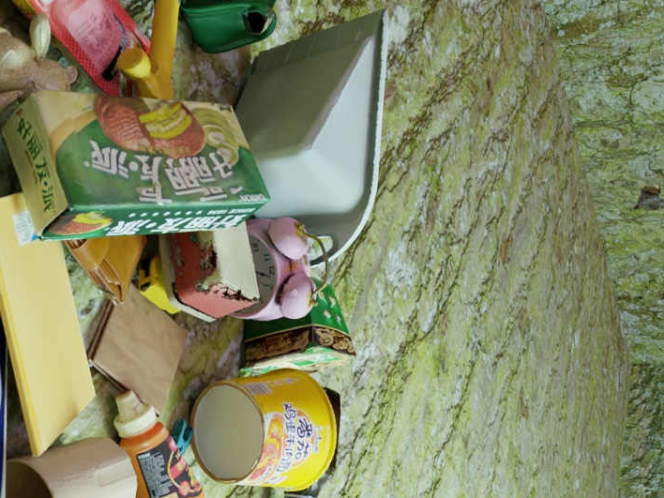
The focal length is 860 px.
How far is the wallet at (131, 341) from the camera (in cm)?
87.5
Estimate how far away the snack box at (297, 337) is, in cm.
105.9
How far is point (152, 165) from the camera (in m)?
0.758
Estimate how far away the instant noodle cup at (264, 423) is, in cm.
94.3
